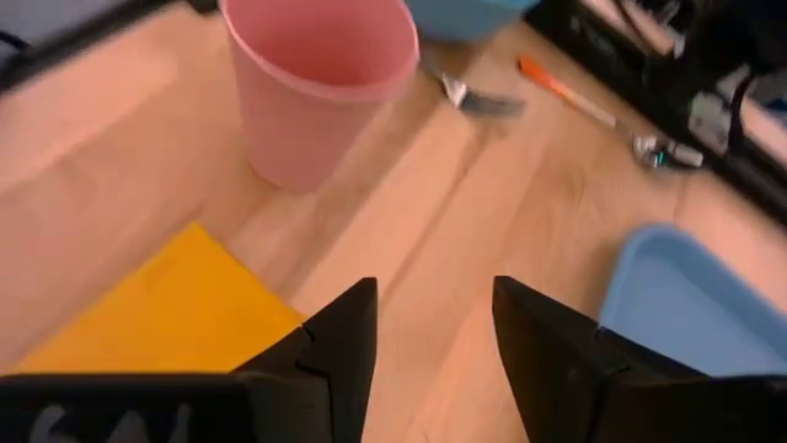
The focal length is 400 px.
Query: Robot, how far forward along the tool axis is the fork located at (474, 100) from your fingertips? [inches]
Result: 9.7
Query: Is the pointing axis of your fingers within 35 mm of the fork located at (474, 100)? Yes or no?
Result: no
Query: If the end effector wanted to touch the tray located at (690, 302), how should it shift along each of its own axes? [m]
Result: 0.234 right; 0.120 down; 0.188 forward
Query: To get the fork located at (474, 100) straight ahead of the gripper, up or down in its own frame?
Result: up
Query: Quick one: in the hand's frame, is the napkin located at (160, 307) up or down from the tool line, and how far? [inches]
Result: 1.8 down
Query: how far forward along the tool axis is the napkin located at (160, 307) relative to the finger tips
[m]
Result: 0.063
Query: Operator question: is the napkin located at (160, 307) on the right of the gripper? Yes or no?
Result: no
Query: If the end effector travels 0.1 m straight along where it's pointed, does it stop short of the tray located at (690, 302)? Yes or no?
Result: yes
